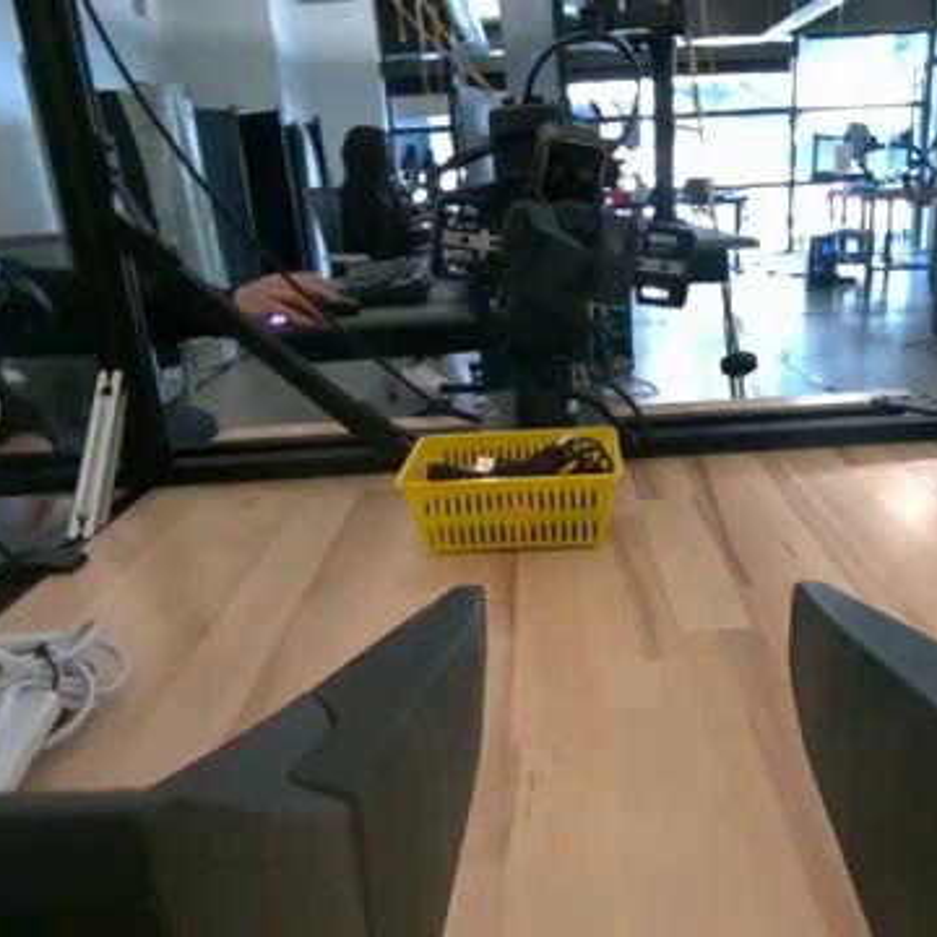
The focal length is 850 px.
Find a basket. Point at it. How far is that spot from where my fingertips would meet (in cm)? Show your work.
Where the fingertips would meet: pixel (647, 616), depth: about 10.9 cm
Basket: pixel (477, 516), depth: about 57.5 cm
Ahead = object depth - fingertip depth = 57.5 - 10.9 = 46.6 cm
Right of the fingertips: about -7.0 cm
Down from the fingertips: about 1.1 cm
Total distance = sqrt(ahead^2 + right^2 + down^2) = sqrt(46.6^2 + (-7.0)^2 + 1.1^2) = 47.1 cm
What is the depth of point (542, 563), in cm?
56.8
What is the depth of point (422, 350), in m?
1.171
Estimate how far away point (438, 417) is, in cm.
89.4
